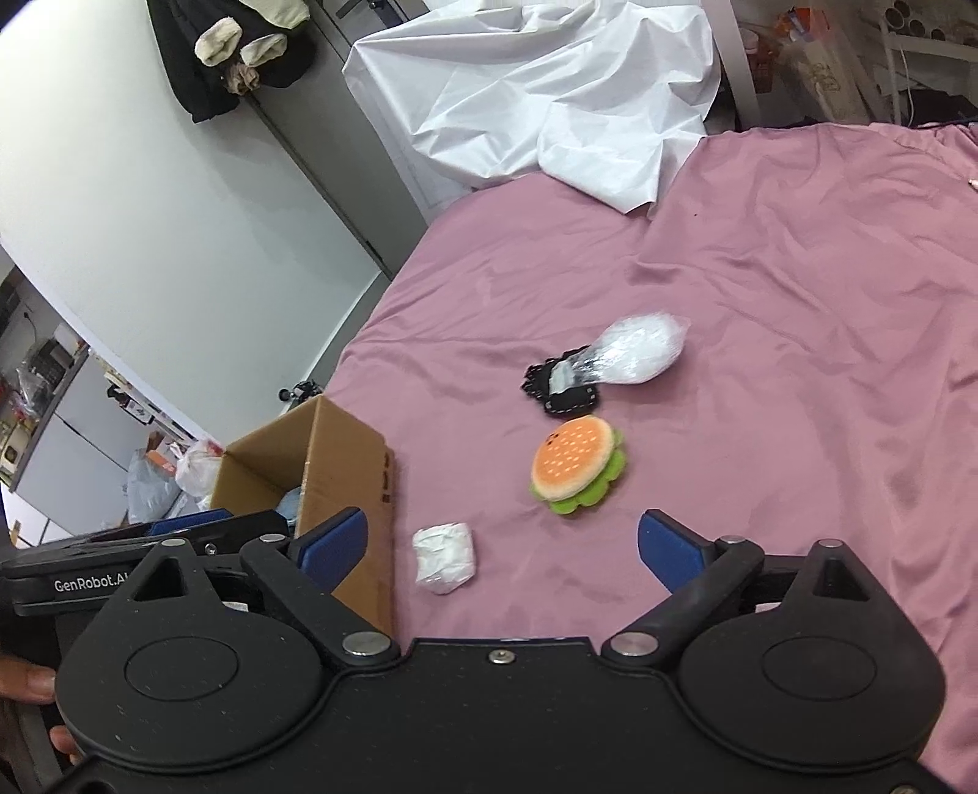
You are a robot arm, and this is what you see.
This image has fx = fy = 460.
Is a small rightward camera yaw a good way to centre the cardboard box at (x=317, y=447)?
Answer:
No.
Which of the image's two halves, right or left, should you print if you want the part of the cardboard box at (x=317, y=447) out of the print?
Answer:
Right.
